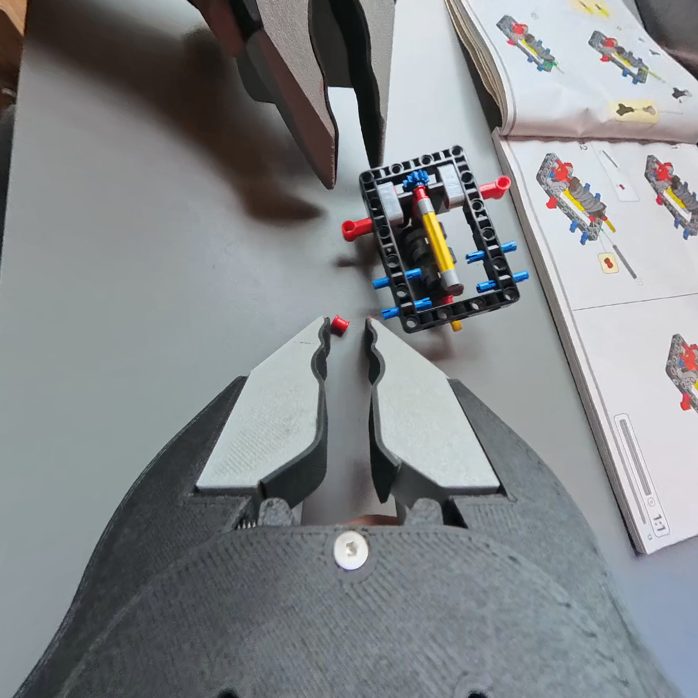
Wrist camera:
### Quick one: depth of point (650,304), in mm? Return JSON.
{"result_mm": 193}

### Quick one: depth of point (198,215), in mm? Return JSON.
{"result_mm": 155}

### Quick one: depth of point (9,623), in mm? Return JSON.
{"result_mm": 105}

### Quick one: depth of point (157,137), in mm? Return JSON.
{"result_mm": 161}

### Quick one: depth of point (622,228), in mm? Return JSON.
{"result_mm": 204}

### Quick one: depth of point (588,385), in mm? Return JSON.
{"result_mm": 169}

